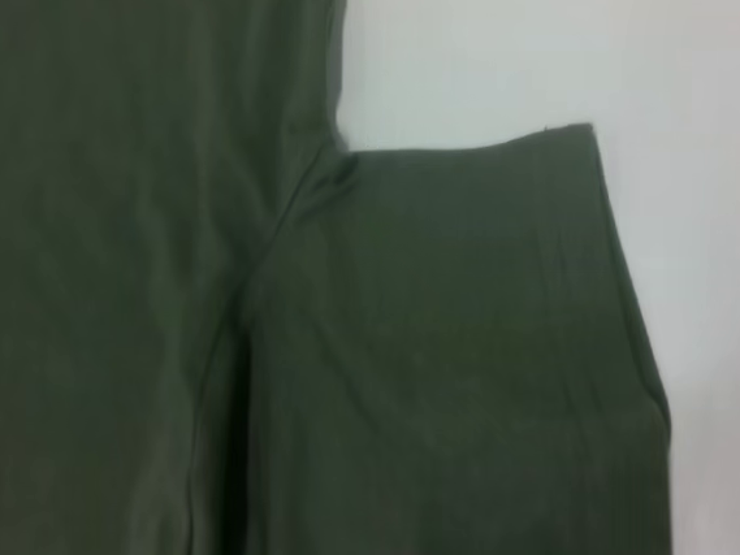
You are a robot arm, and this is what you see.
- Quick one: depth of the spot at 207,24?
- 12.5 inches
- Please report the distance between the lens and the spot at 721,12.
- 9.9 inches
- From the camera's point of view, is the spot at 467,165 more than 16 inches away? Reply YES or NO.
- NO
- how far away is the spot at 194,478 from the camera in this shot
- 9.6 inches
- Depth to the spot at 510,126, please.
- 10.4 inches
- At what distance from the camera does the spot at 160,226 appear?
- 11.2 inches
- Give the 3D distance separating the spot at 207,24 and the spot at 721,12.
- 7.4 inches
